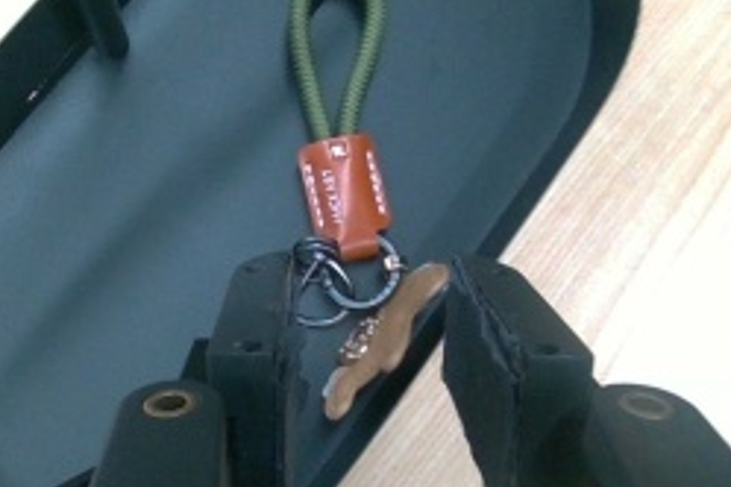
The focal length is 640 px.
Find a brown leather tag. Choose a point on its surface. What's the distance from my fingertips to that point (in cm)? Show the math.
Where the fingertips would meet: pixel (360, 289), depth: about 10.8 cm
Brown leather tag: pixel (339, 162), depth: about 20.8 cm
Ahead = object depth - fingertip depth = 20.8 - 10.8 = 10.0 cm
Right of the fingertips: about -0.2 cm
Down from the fingertips: about -4.6 cm
Straight-line distance = sqrt(ahead^2 + right^2 + down^2) = sqrt(10.0^2 + (-0.2)^2 + (-4.6)^2) = 11.0 cm
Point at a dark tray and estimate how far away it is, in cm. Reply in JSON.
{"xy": [92, 186], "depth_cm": 20.9}
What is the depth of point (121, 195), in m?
0.210
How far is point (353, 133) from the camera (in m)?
0.214
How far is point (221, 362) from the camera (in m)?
0.080
